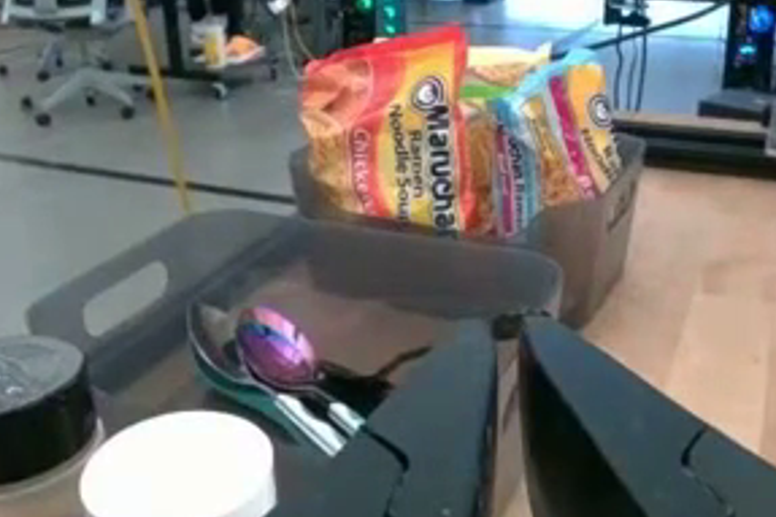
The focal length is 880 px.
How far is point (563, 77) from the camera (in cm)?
50.8
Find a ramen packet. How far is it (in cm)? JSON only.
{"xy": [385, 117], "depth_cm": 48.9}
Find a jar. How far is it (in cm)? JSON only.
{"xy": [6, 410], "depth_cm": 23.0}
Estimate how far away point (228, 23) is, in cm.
470.2
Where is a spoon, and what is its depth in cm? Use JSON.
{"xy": [277, 350], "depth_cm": 42.3}
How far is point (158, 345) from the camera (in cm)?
43.0
